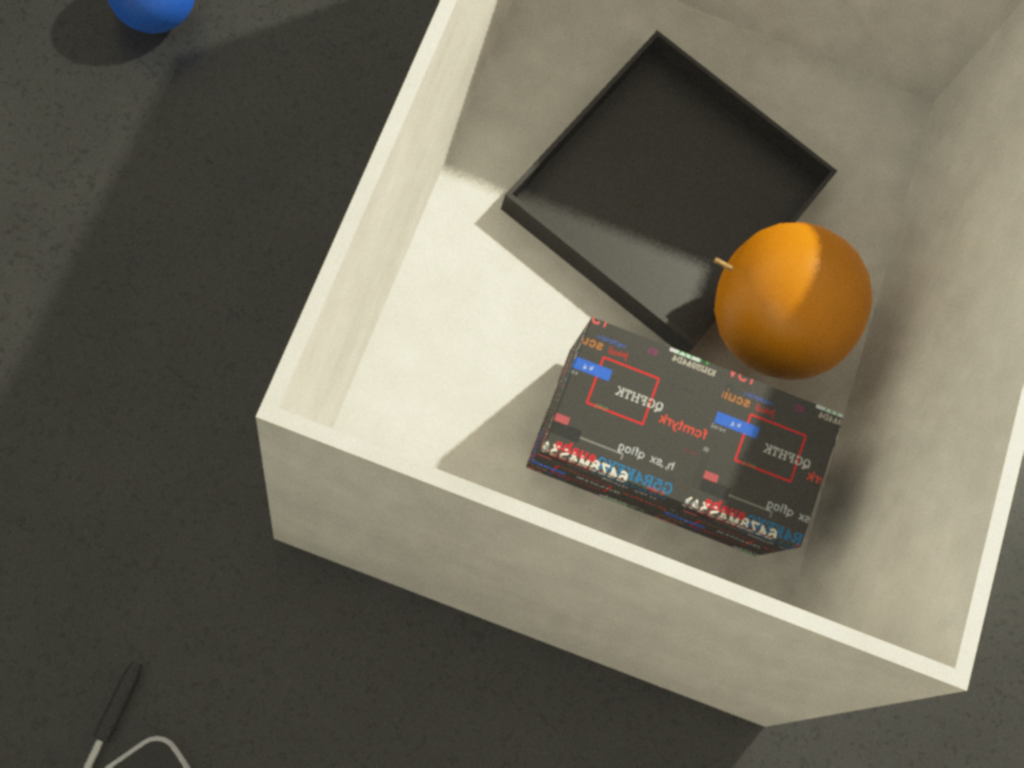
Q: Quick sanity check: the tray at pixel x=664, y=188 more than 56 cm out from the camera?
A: Yep
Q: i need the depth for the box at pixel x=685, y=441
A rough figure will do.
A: 63 cm
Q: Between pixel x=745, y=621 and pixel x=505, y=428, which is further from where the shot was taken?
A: Pixel x=505, y=428
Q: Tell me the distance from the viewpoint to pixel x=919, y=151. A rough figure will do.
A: 78 cm
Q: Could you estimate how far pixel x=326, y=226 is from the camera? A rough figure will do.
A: 72 cm
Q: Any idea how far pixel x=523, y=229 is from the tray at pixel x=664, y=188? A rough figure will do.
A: 8 cm
